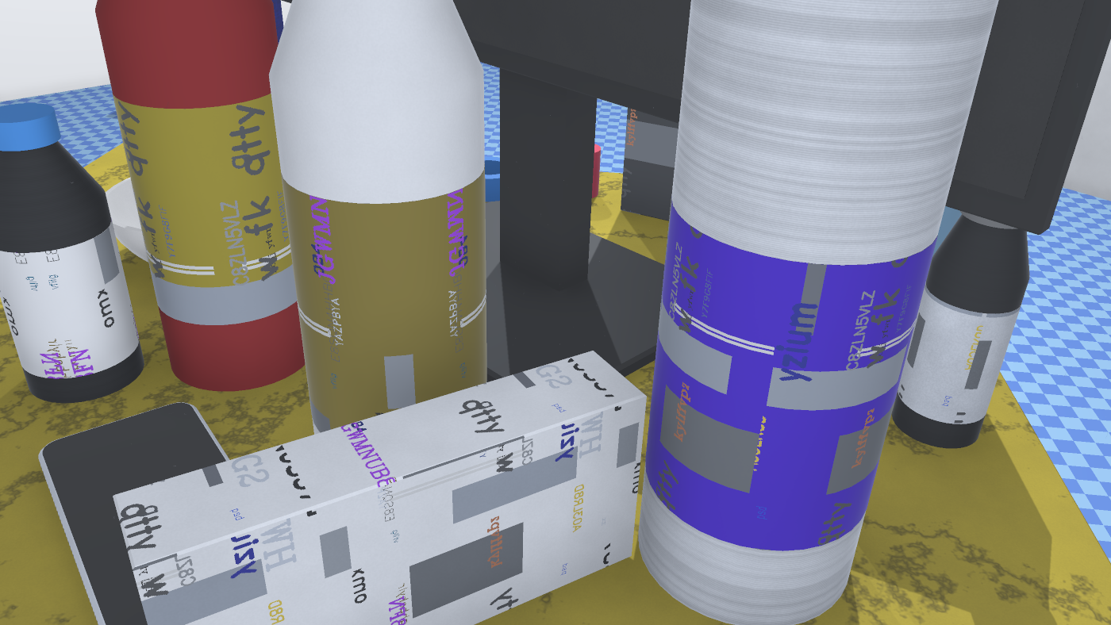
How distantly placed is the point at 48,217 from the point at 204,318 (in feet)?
0.269

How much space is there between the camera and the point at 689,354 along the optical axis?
309mm

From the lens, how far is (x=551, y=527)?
13.47 inches

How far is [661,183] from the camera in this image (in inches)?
26.33

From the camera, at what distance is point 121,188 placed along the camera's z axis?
1.948 ft

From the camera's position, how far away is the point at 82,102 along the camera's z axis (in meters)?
3.047

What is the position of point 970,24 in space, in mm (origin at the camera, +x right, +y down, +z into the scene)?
(112, -78, 244)

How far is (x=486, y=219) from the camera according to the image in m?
0.649

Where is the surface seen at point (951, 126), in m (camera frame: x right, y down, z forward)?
(0.114, -0.053, 0.261)

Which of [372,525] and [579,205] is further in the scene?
[579,205]

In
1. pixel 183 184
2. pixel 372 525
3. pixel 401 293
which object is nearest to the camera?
pixel 372 525

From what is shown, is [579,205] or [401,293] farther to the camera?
[579,205]

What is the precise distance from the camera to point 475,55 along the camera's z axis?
1.071 ft

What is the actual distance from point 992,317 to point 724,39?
22.8 cm

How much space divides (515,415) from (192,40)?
0.216m

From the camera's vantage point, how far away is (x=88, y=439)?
42.1 centimetres

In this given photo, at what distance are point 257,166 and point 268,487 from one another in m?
0.194
